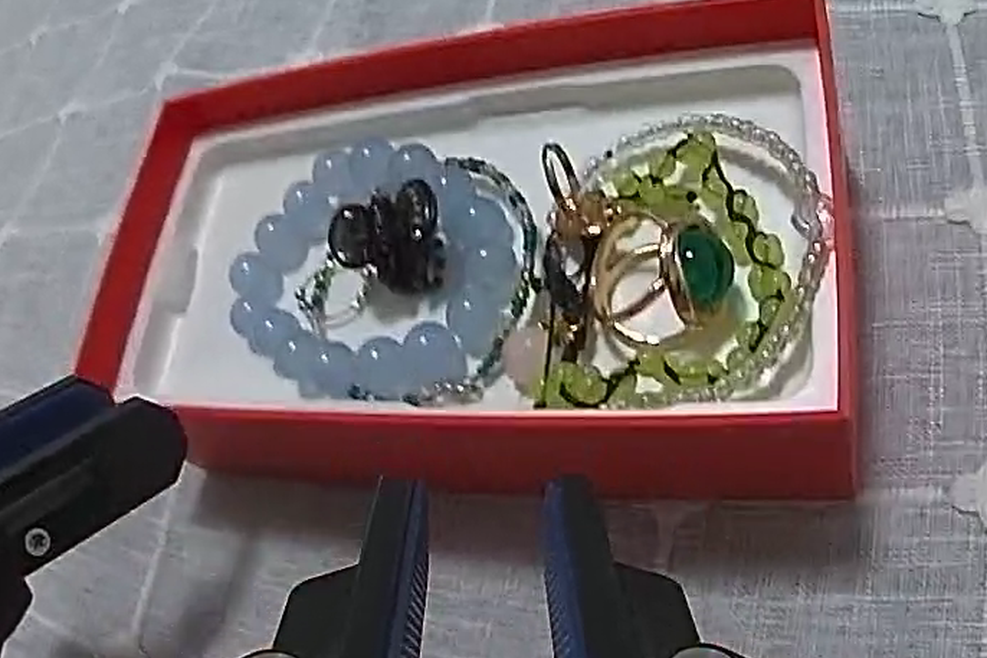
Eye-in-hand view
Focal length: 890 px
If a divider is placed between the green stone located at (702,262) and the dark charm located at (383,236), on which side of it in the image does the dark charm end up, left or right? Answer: Left.
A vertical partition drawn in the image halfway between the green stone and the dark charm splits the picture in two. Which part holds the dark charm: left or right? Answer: Left.
